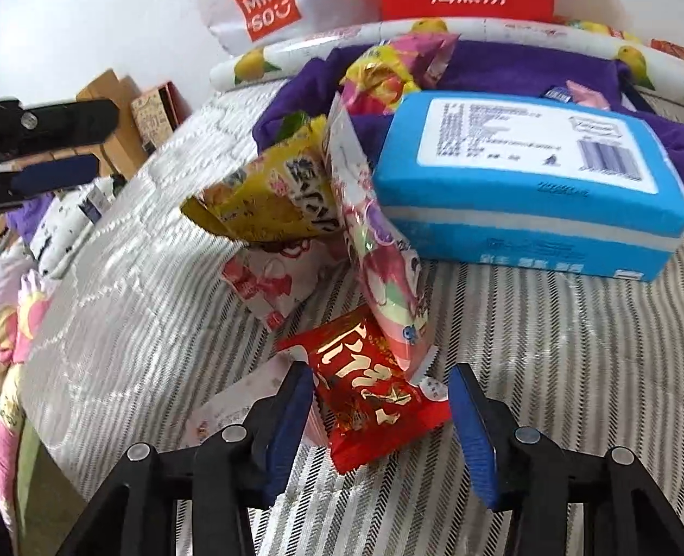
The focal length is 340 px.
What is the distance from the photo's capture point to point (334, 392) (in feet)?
0.410

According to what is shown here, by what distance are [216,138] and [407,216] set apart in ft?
1.000

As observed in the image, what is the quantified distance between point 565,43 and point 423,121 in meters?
0.289

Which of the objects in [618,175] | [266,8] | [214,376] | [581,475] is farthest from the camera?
[266,8]

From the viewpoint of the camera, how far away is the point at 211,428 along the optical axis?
0.456 ft

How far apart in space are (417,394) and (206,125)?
429mm

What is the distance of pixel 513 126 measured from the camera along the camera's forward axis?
0.135 m

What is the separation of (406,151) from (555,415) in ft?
0.442

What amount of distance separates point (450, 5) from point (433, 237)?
0.367m

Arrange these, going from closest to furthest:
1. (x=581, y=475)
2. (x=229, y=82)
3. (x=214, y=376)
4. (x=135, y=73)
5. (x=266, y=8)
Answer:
(x=581, y=475)
(x=214, y=376)
(x=266, y=8)
(x=229, y=82)
(x=135, y=73)

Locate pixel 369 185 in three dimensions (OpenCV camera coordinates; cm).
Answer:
(1.1, -3.7, 13.1)

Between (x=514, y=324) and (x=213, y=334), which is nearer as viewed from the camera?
(x=514, y=324)

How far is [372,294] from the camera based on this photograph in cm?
12.4

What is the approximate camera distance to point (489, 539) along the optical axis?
9.1 centimetres

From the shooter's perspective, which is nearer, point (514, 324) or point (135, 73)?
point (514, 324)

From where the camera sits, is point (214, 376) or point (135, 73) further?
point (135, 73)

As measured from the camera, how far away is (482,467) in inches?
2.72

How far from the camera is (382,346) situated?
12.8 cm

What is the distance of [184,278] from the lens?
219 mm

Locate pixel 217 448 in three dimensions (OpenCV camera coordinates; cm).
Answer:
(-3.2, 4.1, 7.1)

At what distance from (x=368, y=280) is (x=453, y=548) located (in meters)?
0.113

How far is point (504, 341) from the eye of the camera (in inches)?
5.42

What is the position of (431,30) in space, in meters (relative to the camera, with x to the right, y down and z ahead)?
(0.092, -0.283, 0.295)
